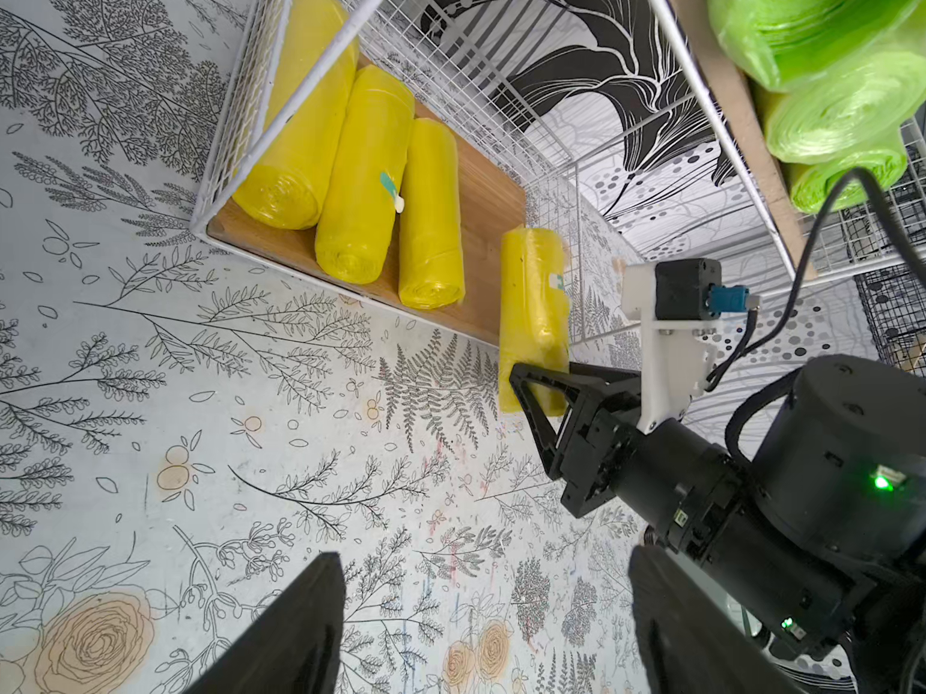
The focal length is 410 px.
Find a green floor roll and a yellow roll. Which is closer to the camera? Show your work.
Green floor roll: pixel (879, 155), depth ≈ 17.9 cm
Yellow roll: pixel (354, 232), depth ≈ 24.2 cm
Compare the depths: 17.9 < 24.2
Closer: green floor roll
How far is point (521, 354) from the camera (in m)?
0.300
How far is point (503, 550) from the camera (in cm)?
36.0
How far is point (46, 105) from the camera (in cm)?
19.0
